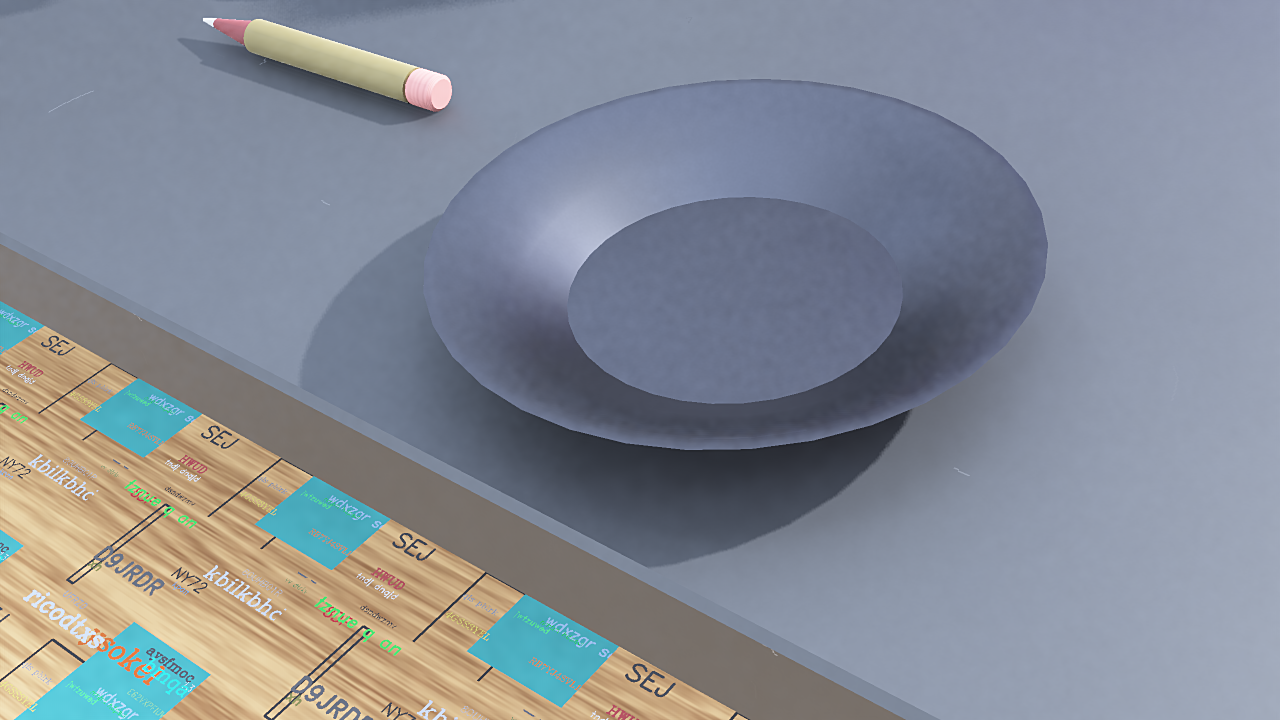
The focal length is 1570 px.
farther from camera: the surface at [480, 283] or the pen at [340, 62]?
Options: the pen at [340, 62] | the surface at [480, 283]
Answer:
the pen at [340, 62]
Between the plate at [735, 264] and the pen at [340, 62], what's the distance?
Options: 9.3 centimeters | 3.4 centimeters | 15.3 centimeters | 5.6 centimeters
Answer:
15.3 centimeters
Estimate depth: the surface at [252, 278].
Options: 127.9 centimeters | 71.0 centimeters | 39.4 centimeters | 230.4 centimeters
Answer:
39.4 centimeters
